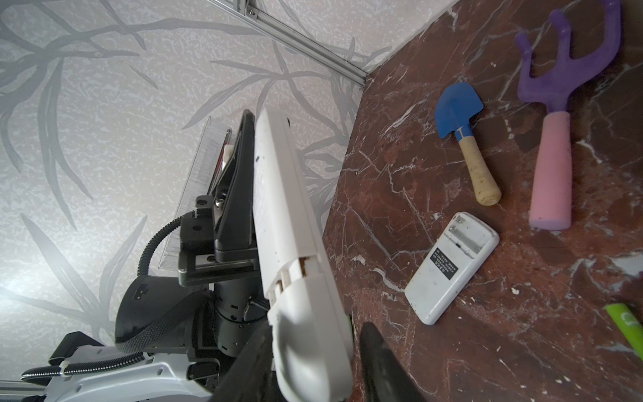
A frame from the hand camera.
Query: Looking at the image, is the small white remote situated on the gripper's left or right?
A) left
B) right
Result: B)
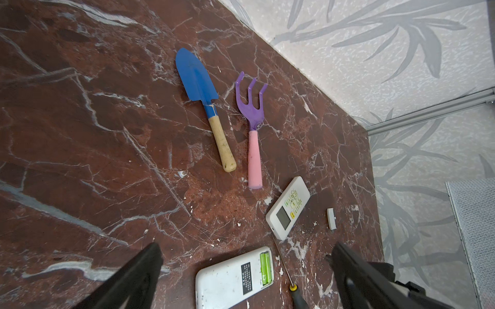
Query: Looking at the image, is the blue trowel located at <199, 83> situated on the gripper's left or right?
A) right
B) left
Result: B)
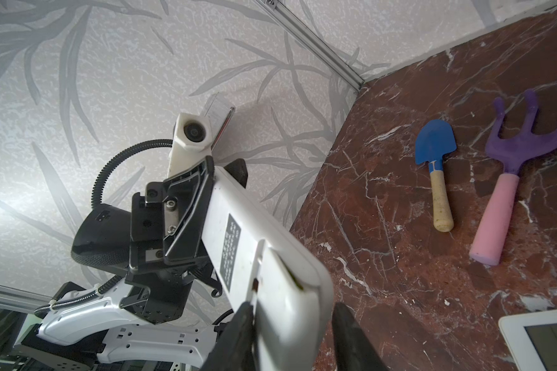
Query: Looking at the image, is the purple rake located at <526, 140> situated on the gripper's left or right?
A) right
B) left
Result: A)
